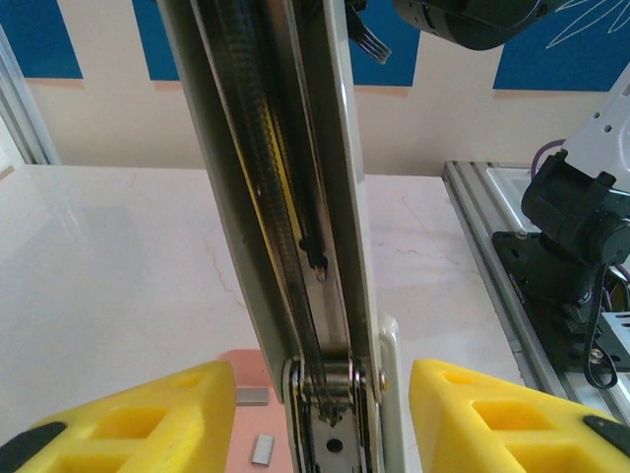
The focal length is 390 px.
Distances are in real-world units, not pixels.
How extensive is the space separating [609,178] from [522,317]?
15.5cm

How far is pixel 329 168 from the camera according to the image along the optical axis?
7.2 centimetres

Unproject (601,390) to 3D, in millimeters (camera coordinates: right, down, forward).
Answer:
(248, 134, 332)

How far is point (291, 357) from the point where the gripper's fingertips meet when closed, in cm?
0.9

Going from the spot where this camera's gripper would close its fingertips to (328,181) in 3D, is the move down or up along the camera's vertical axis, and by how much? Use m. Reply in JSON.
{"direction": "up", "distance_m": 0.045}

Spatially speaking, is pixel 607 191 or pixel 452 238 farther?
pixel 452 238

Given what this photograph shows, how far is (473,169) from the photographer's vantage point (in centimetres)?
64.7

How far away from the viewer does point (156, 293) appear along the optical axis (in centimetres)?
41.9

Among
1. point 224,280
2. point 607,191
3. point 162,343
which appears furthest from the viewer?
point 224,280

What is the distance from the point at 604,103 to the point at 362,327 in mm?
352

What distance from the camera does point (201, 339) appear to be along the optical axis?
1.216ft

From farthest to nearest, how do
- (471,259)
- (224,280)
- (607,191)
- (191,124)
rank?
(191,124)
(471,259)
(224,280)
(607,191)

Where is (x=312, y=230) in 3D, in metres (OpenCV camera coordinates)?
(-0.001, -0.001, 0.078)

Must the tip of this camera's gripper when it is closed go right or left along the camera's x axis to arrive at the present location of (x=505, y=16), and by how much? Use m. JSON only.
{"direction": "right", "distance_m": 0.088}

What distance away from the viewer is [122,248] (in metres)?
0.477

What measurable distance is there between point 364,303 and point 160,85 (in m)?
0.650

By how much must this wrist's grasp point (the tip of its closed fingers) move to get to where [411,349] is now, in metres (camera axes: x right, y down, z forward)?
(0.089, 0.072, 0.270)

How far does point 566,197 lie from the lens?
13.40 inches

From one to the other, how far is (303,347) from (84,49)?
69.4 cm

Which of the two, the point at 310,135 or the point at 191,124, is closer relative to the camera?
the point at 310,135

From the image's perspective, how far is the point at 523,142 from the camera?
0.645 metres

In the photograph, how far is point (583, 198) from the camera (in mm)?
328

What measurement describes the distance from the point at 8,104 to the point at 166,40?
0.289 m

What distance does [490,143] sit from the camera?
649mm

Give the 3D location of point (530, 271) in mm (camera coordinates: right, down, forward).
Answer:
(228, 38, 410)

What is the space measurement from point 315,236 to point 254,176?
0.017m

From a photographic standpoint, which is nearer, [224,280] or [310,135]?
[310,135]
